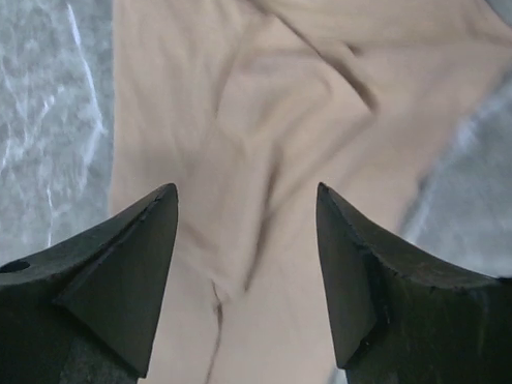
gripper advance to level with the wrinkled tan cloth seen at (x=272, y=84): 12.0 centimeters
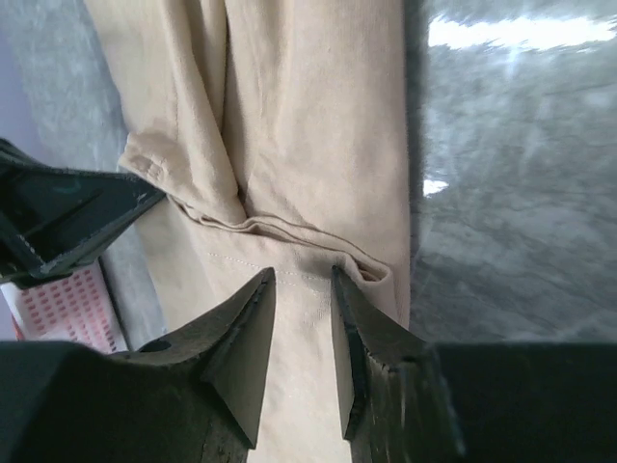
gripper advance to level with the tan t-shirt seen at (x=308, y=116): 2.4 centimeters
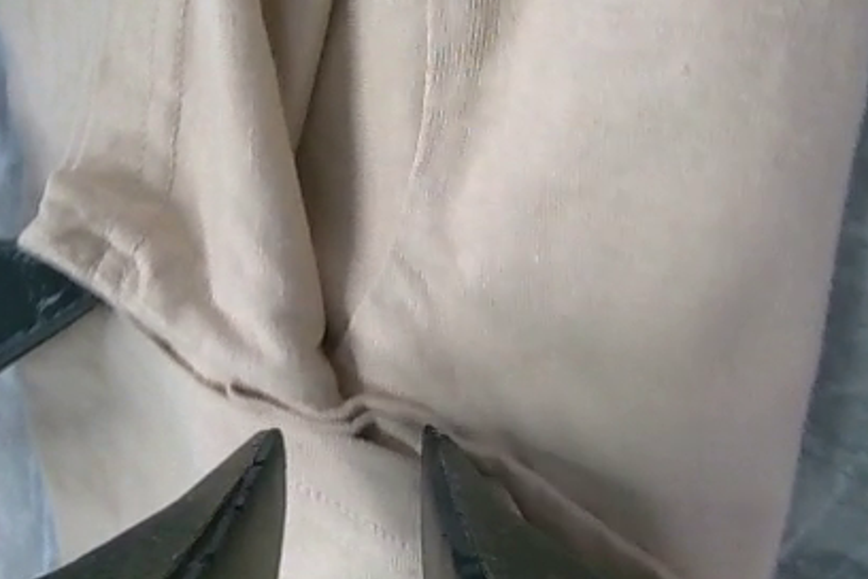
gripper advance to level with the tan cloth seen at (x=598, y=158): 0.6 centimeters
